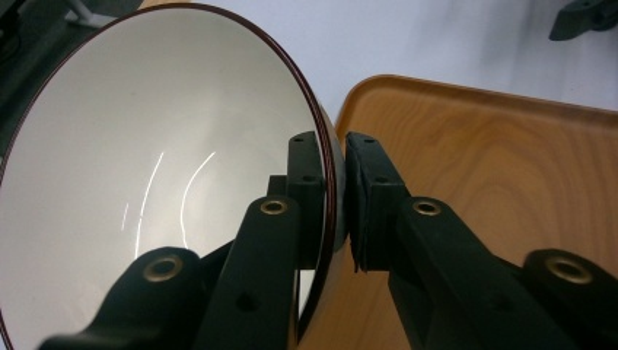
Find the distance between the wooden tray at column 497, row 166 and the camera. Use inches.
approx. 9.4 in
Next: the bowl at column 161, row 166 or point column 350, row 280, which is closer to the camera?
the bowl at column 161, row 166
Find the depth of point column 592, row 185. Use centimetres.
approx. 22.0 cm
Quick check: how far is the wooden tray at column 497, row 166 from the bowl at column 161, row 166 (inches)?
approx. 9.2 in
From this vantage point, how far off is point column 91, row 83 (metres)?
approx. 0.146 m
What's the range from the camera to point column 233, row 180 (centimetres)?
approx. 16.4 cm
